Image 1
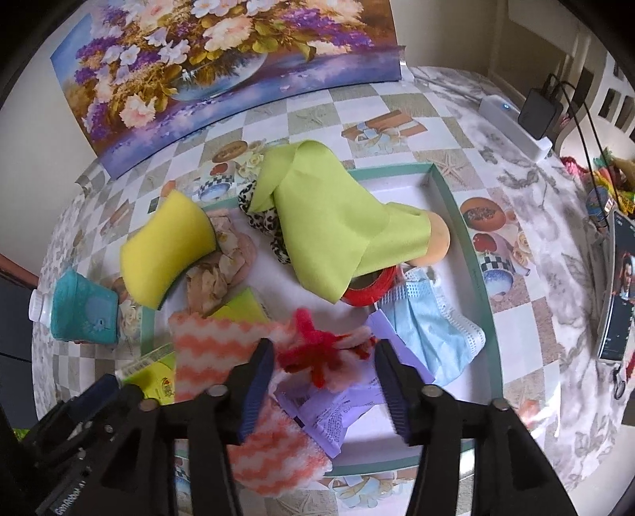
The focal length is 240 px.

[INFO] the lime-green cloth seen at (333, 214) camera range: 159 mm
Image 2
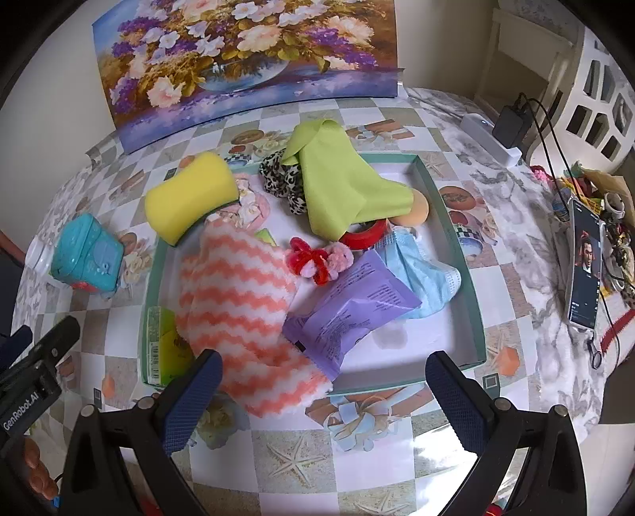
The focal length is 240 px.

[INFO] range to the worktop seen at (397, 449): 156 mm
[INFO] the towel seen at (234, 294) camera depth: 152 mm
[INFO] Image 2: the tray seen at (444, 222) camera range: 213 mm
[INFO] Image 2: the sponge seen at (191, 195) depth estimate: 197 mm
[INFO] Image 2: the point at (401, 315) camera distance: 186 mm
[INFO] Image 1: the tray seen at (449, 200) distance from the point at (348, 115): 180 mm
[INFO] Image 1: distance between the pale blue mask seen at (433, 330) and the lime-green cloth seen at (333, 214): 102 mm
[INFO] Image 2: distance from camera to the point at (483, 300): 201 mm
